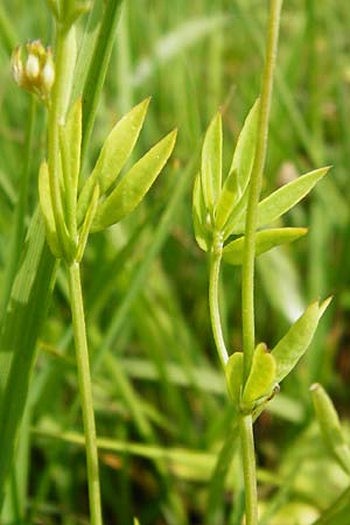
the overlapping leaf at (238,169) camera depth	0.15 meters.
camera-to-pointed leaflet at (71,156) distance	0.15 meters.
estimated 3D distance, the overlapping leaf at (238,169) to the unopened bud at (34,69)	0.03 meters.
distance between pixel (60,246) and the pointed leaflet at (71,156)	0.01 meters.
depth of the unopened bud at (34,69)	0.14 meters.
